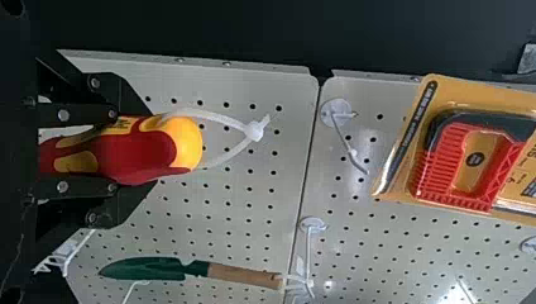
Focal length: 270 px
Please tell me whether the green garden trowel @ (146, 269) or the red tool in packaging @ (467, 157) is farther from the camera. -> My answer is the green garden trowel.
